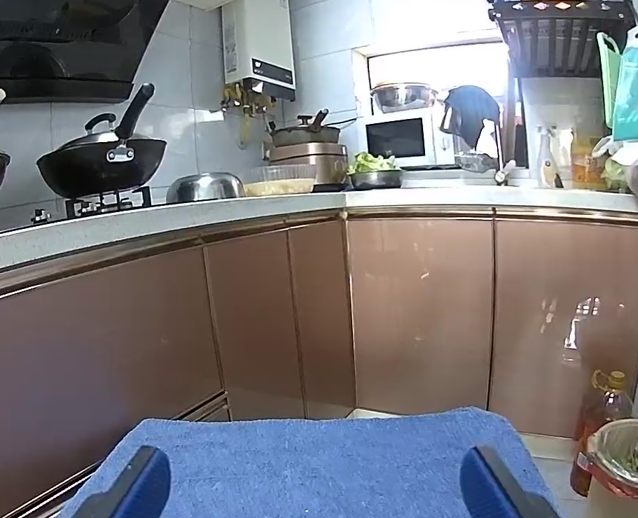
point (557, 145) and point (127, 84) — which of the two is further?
point (557, 145)

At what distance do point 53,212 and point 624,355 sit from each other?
5.339 feet

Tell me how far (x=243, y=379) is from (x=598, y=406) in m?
0.936

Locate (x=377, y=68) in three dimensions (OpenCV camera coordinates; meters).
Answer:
(0.271, -0.903, 1.877)

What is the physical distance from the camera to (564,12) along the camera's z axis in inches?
34.47

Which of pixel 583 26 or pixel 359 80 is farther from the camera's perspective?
pixel 359 80

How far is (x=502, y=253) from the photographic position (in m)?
1.101

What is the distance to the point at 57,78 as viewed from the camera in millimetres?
971

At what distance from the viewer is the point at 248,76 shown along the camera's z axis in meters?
1.590

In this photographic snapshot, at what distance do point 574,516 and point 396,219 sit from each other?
38.48 inches

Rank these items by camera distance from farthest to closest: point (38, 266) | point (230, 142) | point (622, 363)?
point (230, 142) → point (622, 363) → point (38, 266)

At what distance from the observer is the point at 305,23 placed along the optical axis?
73.76 inches

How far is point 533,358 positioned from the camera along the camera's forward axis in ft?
3.564

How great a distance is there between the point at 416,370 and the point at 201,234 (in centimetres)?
81.0

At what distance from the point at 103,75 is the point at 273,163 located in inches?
31.53

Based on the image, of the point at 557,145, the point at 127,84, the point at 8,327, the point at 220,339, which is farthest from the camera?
the point at 557,145

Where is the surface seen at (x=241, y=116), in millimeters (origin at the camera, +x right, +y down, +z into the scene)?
(-325, -616, 1753)

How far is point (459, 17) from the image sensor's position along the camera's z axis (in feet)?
5.100

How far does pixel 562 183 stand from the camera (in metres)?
1.430

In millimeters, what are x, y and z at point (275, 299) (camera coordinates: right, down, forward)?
(-103, 94, 1012)

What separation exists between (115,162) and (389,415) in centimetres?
111.2

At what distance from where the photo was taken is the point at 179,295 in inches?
29.63
